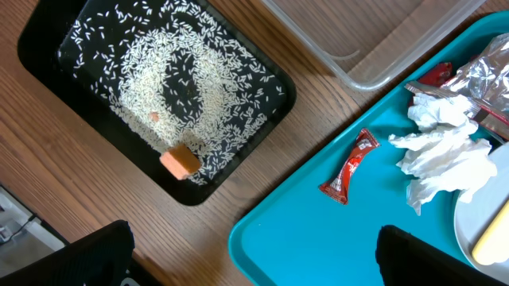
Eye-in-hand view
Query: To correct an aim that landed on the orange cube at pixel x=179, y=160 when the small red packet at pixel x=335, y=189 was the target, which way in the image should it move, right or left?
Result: Right.
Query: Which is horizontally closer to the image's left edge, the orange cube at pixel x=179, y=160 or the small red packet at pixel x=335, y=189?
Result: The orange cube.
